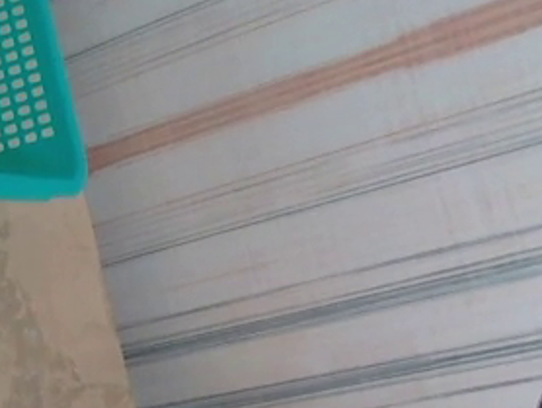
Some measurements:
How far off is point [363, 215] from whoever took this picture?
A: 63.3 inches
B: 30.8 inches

B

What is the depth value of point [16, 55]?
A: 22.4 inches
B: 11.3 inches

A

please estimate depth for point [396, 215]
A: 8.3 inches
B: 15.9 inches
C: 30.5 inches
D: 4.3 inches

C

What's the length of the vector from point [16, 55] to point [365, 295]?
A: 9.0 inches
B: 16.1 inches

B

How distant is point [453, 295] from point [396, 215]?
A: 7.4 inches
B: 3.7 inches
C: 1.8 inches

B

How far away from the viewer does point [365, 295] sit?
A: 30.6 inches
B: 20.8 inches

A

